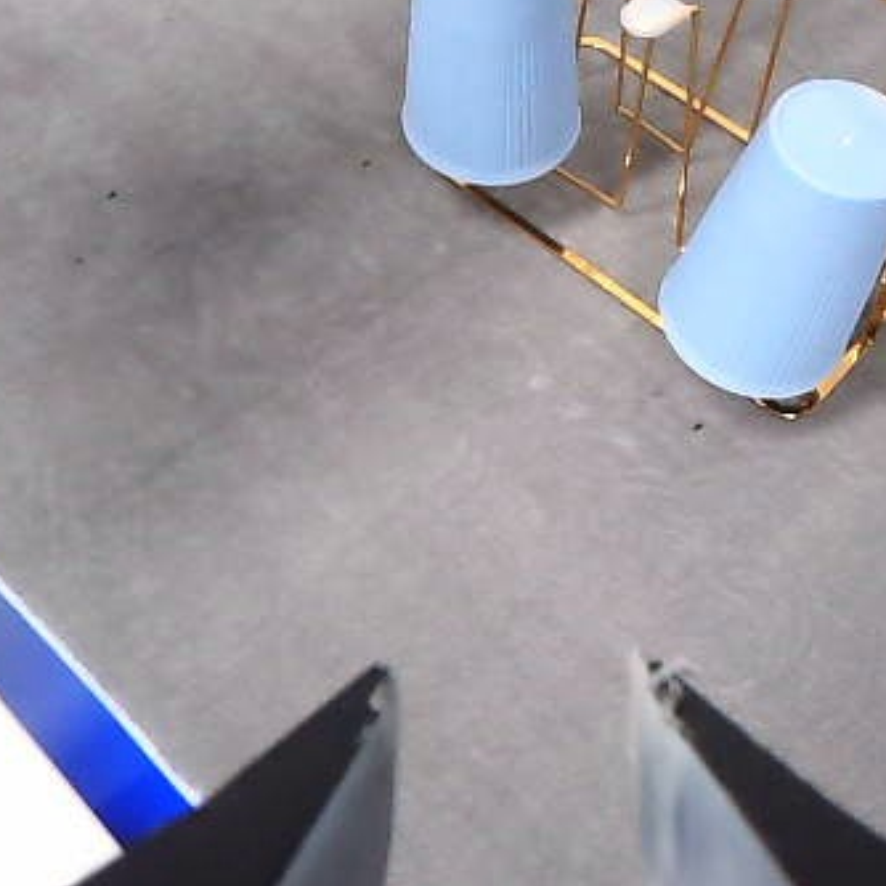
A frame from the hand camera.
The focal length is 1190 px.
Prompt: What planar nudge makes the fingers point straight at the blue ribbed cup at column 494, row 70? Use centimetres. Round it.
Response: left by 2 and up by 5

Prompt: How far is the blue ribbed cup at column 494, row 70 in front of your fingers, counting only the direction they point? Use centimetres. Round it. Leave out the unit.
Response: 39

